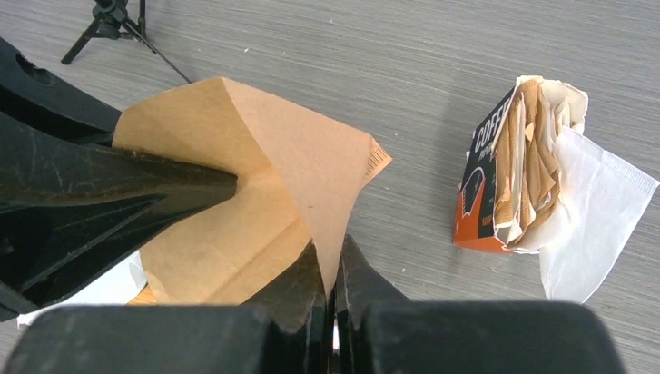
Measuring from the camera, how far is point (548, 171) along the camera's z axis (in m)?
0.28

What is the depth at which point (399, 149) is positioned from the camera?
450mm

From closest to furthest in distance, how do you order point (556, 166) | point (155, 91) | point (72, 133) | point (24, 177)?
point (24, 177) < point (72, 133) < point (556, 166) < point (155, 91)

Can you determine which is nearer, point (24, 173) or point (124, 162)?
point (24, 173)

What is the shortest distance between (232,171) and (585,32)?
1.585 ft

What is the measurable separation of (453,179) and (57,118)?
1.292 feet

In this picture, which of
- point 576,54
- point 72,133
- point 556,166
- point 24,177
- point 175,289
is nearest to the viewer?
point 24,177

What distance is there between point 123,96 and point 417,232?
0.40m

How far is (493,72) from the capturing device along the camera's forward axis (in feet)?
1.50

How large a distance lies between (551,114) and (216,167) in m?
0.27

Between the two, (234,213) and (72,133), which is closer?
(72,133)

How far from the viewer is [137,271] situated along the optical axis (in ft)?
0.77

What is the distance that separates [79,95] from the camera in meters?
0.12

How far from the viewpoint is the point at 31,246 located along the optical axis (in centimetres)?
11.5

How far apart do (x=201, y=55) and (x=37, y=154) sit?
1.490 feet

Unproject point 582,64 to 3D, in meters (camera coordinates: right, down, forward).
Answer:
(0.293, -0.142, 0.446)

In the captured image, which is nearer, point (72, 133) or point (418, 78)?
point (72, 133)

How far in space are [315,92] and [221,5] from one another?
6.89 inches

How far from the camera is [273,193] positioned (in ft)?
0.55

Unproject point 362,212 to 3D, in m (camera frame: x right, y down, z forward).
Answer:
(0.037, 0.029, 0.440)

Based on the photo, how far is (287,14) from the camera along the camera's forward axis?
0.50 m

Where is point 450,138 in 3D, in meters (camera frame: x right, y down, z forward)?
(0.138, -0.056, 0.446)

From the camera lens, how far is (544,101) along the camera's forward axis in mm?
309
